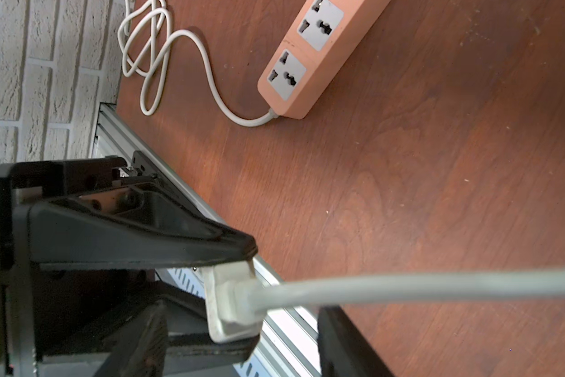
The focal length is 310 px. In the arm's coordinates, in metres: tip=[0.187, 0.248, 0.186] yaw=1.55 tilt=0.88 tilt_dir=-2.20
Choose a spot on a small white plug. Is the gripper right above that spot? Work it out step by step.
Small white plug: pixel (231, 307)
Where the gripper would land: (260, 319)
Offset right in the picture ≈ -0.006 m
Offset up in the picture ≈ 0.004 m
Picture right, in the arm's axes = (cos(yaw), sin(yaw)) = (cos(1.55), sin(1.55)) = (0.021, 1.000)
Picture up, in the arm's axes = (-sin(yaw), cos(yaw)) = (-1.000, 0.021)
Move = offset right · picture right + offset up · picture up = -0.006 · (0.021, 1.000) + 0.004 · (-1.000, 0.021) = (-0.004, -0.006) m
Target = tip + move = (0.187, 0.248) + (-0.004, -0.006) = (0.183, 0.242) m
Distance to move = √((-0.004)² + (-0.006)²) = 0.007 m
Lined up (within 0.02 m)? 0.007 < 0.02, so yes
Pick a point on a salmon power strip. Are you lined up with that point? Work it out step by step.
Salmon power strip: pixel (336, 25)
Where the gripper would land: (260, 319)
Offset right in the picture ≈ -0.057 m (measured parallel to the ground, though from here the point appears right of the landing spot)
Offset up in the picture ≈ 0.146 m
Picture right, in the arm's axes = (cos(yaw), sin(yaw)) = (cos(1.55), sin(1.55)) = (0.021, 1.000)
Picture up, in the arm's axes = (-sin(yaw), cos(yaw)) = (-1.000, 0.021)
Move = offset right · picture right + offset up · picture up = -0.057 · (0.021, 1.000) + 0.146 · (-1.000, 0.021) = (-0.147, -0.054) m
Target = tip + move = (0.187, 0.248) + (-0.147, -0.054) = (0.040, 0.194) m
Distance to move = √((-0.147)² + (-0.054)²) = 0.157 m
Lined up (within 0.02 m)? 0.157 ≥ 0.02, so no
